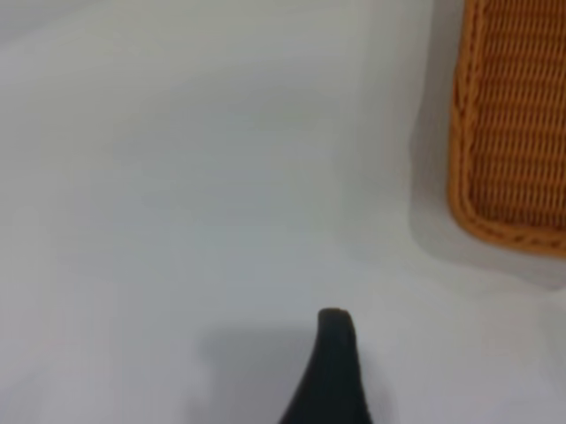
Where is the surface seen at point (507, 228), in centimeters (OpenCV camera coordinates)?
(15.3, 0.7, 38.3)

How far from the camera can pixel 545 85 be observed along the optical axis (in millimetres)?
464

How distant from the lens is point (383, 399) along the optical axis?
1.480 ft

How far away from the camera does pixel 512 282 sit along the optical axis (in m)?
0.468

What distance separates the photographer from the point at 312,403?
8.7 cm

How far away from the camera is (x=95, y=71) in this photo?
52.9 centimetres

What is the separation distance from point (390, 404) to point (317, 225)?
16.2 centimetres

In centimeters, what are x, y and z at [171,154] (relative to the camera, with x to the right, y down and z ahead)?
(-11.0, -6.0, 50.7)

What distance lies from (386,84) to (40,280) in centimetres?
36.3

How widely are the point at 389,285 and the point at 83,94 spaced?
1.116 feet

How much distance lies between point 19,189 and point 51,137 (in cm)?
5.7

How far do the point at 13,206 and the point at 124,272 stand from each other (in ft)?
0.404

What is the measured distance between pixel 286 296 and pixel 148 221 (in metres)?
0.143

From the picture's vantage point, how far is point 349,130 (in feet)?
1.656

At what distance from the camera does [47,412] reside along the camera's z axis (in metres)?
0.461

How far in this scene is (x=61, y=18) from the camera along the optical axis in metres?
0.542

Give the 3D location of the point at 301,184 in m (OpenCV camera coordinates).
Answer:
(0.011, -0.032, 0.495)

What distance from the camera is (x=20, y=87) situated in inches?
20.85
